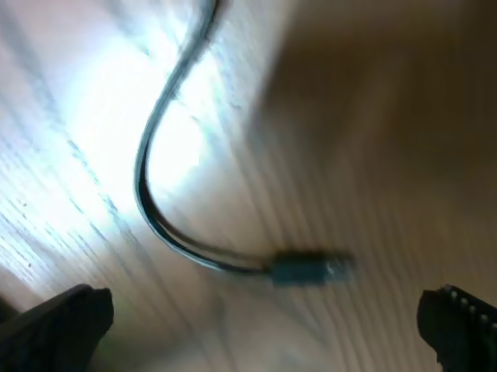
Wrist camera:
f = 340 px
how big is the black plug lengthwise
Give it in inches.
1.7
